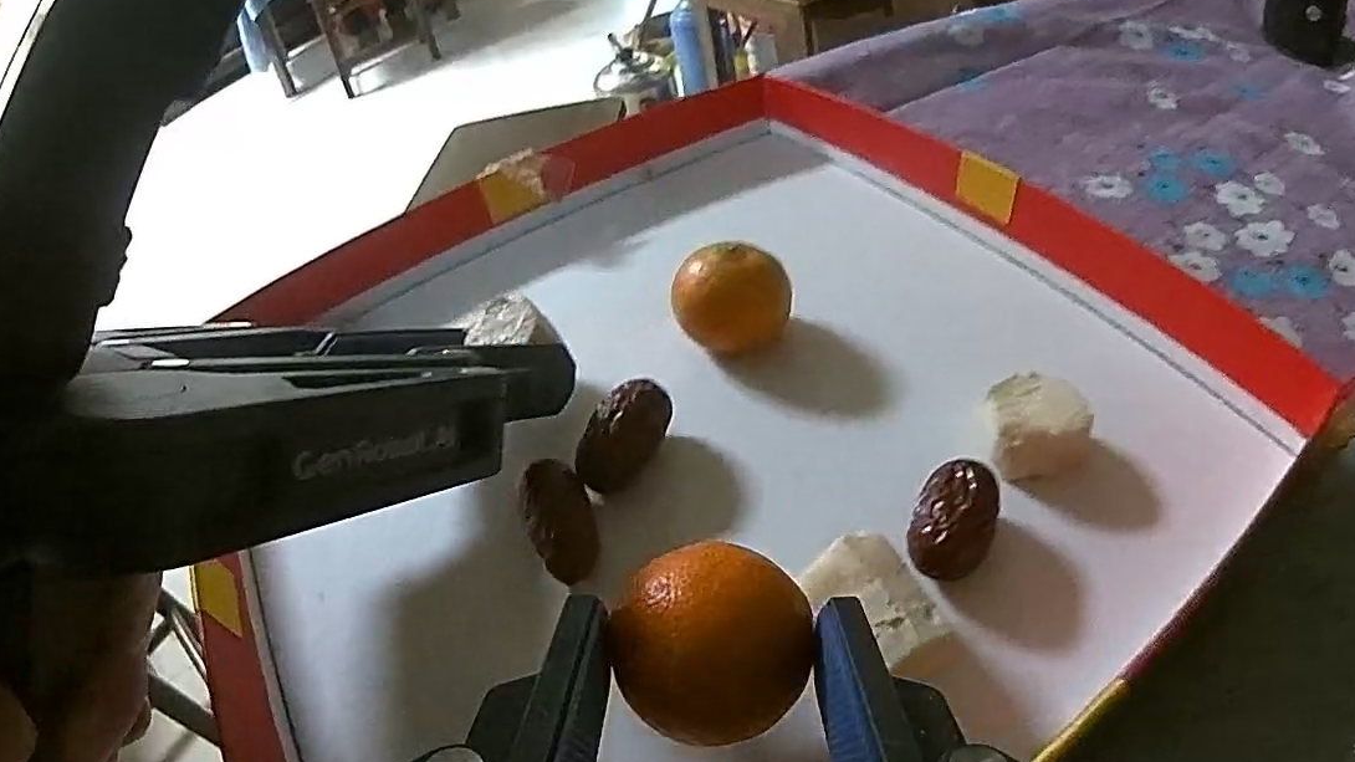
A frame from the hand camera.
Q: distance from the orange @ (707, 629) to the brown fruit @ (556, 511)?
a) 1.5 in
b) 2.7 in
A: b)
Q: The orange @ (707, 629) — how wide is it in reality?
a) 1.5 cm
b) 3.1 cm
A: b)
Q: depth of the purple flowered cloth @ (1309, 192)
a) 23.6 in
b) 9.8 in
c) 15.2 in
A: b)
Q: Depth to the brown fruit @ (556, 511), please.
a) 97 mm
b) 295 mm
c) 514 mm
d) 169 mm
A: d)
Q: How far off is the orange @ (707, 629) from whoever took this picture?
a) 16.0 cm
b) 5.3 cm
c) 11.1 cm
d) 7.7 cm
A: c)
